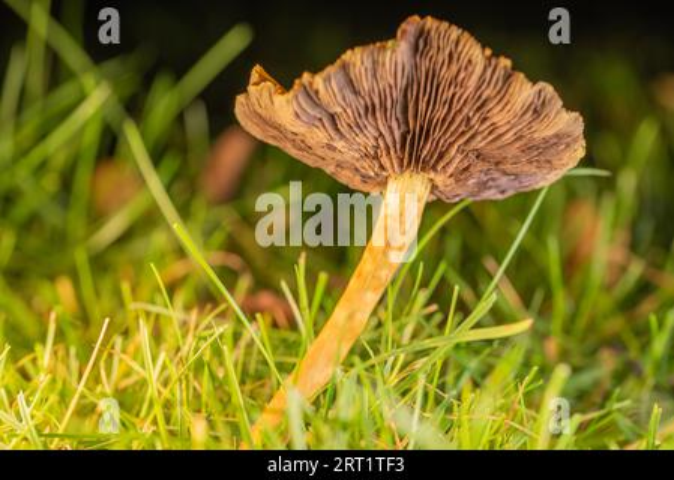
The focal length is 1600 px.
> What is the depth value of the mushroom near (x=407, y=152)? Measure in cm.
22.9 centimeters
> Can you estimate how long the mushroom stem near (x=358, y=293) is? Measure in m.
0.046 meters
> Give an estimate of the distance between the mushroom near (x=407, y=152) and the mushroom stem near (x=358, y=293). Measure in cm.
2.2 centimeters
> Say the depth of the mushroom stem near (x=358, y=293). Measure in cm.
23.2 centimeters
